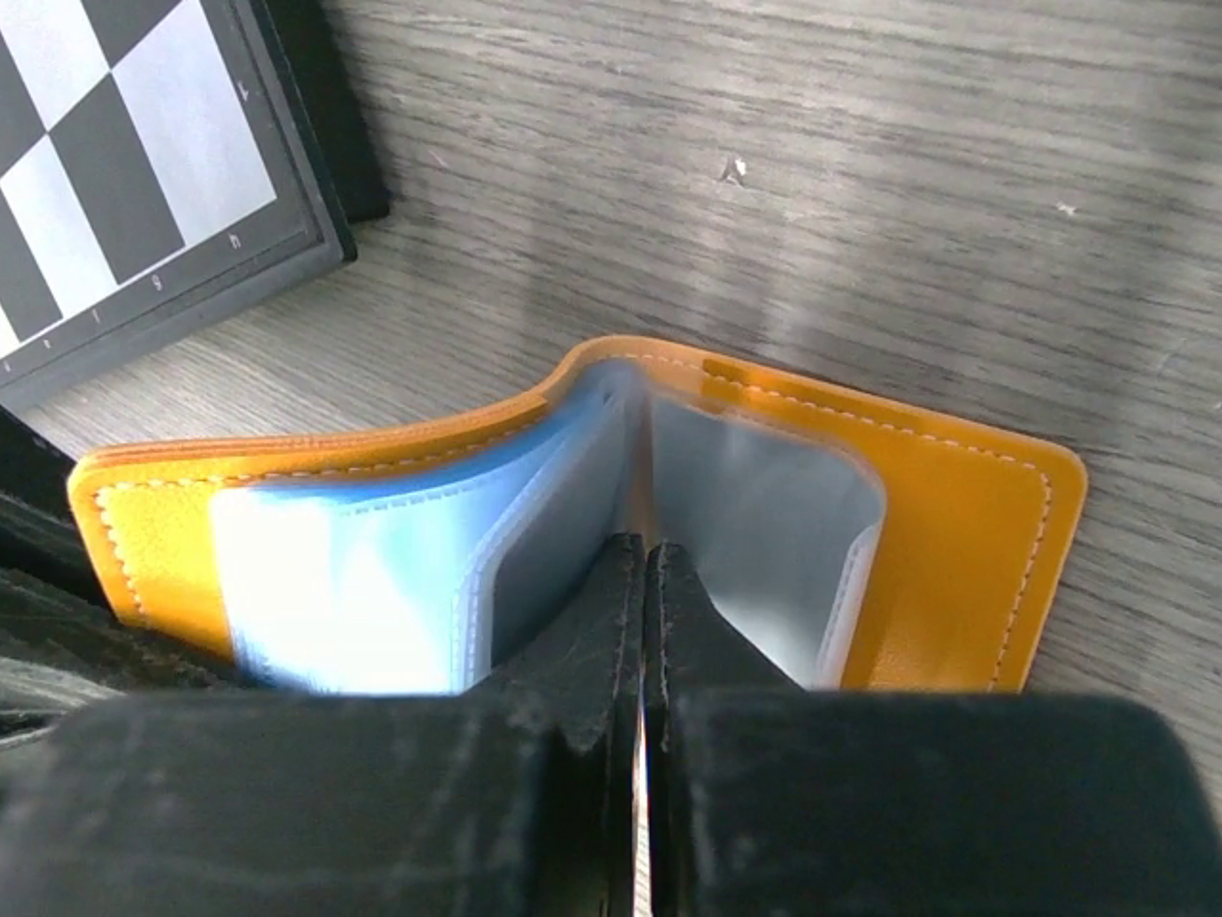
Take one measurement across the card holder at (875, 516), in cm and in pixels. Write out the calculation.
True size ≈ 12.3 cm
Edge pixels: (77, 518), (1077, 512)
Size in the image = sqrt((1077 - 77)^2 + (518 - 512)^2) = 1000 px
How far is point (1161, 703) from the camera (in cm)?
11.4
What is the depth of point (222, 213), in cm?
15.7
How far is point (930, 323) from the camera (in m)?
0.11
